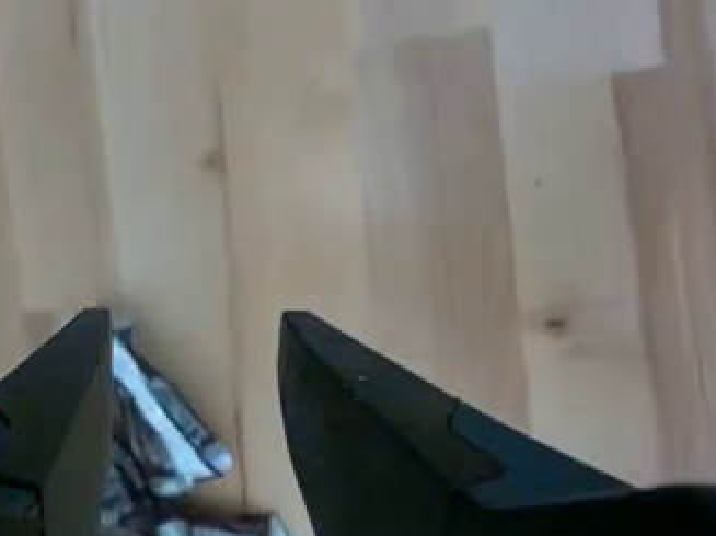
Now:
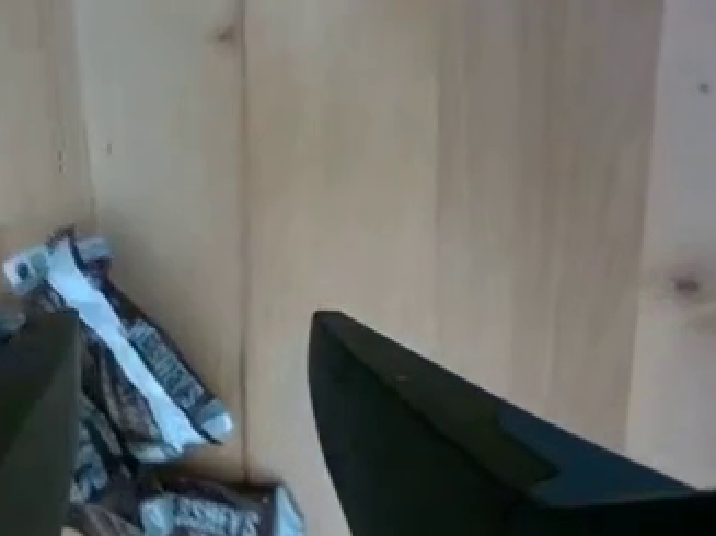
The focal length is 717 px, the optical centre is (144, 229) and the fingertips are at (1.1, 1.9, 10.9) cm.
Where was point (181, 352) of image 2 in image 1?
[189, 403]
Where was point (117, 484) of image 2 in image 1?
[141, 511]
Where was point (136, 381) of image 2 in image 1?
[154, 423]
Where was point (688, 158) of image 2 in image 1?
[538, 232]
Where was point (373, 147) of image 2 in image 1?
[320, 239]
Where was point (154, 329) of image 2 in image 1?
[167, 384]
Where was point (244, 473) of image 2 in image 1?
[243, 506]
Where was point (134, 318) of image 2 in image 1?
[152, 376]
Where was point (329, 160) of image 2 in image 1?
[291, 251]
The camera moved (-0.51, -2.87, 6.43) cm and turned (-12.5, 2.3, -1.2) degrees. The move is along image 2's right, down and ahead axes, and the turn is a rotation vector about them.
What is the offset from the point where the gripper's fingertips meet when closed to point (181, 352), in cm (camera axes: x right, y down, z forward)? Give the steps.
Match in image 1: (189, 403)
Lens distortion: small
Corrected for the turn = (189, 403) rotated by (12.5, -2.3, 1.2) degrees = (157, 244)
Parallax in y = 244 - 352 = -108 px
Pixels from centre = 244 - 229 = 15 px
Depth = (focal length * move down - pixels from centre * move ahead) / parallax = (717 * (-2.87) - 15 * 6.43) / (-108) = (-2057.79 - 96.45) / (-108) = -2154.24 / (-108) = 19.9 cm
Right of the camera = (x - centre x) * depth / focal length = (181 - 144) * 19.9 / 717 = 1.0 cm
Down from the camera = (y - centre y) * depth / focal length = (352 - 229) * 19.9 / 717 = 3.4 cm
From the fingertips = (right, down, depth) - fingertips = (1.0, 3.4, 19.9) - (1.1, 1.9, 10.9) = (-0.1, 1.5, 9.0) cm
If I closed now, would that point be between the fingertips? no
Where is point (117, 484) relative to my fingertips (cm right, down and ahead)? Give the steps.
Match in image 1: (141, 511)
Lens distortion: small
Corrected for the turn = (141, 511) rotated by (12.5, -2.3, 1.2) degrees = (109, 342)
Parallax in y = 342 - 484 = -142 px
Pixels from centre = 342 - 229 = 113 px
Depth = (focal length * move down - pixels from centre * move ahead) / parallax = (717 * (-2.87) - 113 * 6.43) / (-142) = (-2057.79 - 726.59) / (-142) = -2784.38 / (-142) = 19.6 cm
Right of the camera = (x - centre x) * depth / focal length = (117 - 144) * 19.6 / 717 = -0.7 cm
Down from the camera = (y - centre y) * depth / focal length = (484 - 229) * 19.6 / 717 = 7.0 cm
From the fingertips = (right, down, depth) - fingertips = (-0.7, 7.0, 19.6) - (1.1, 1.9, 10.9) = (-1.8, 5.1, 8.7) cm
If I closed now, would that point be between the fingertips? no
